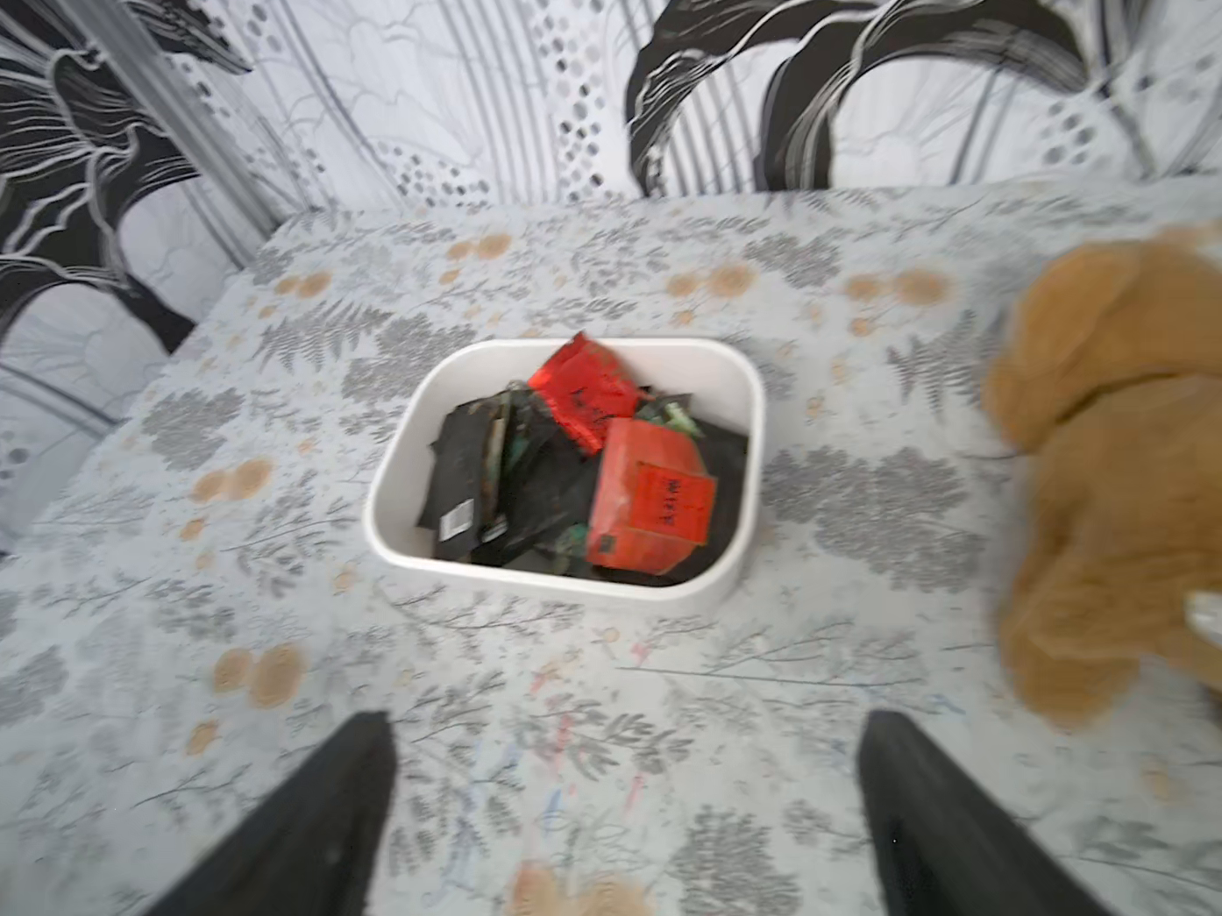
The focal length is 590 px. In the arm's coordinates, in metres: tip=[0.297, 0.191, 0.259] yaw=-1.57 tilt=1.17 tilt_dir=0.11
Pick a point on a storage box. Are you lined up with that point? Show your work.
Storage box: at (684, 365)
Going straight down, the gripper lands at: (755, 872)
Error right in the picture ≈ -0.010 m
Error up in the picture ≈ 0.251 m
Picture right, in the arm's axes = (cos(yaw), sin(yaw)) = (cos(-1.57), sin(-1.57)) = (0.001, -1.000)
Picture up, in the arm's axes = (-sin(yaw), cos(yaw)) = (1.000, 0.001)
Move = error right × picture right + error up × picture up = -0.010 × (0.001, -1.000) + 0.251 × (1.000, 0.001) = (0.251, 0.010) m
Target = tip + move = (0.297, 0.191) + (0.251, 0.010) = (0.548, 0.201) m
Length of the move = √(0.251² + 0.010²) = 0.251 m
Lined up (within 0.02 m)? 0.251 ≥ 0.02, so no
